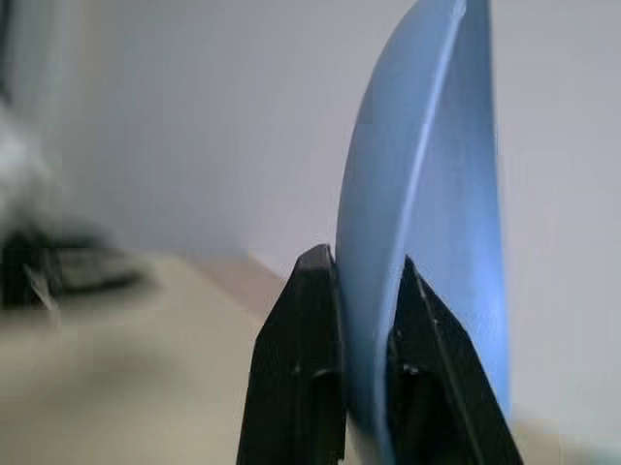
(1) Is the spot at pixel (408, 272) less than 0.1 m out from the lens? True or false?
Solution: True
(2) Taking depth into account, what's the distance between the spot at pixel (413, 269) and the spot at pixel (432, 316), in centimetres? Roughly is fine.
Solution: Close to 1 cm.
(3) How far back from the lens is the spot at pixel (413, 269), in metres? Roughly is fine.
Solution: Estimated at 0.07 m.
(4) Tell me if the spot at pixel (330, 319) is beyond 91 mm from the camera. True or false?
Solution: False
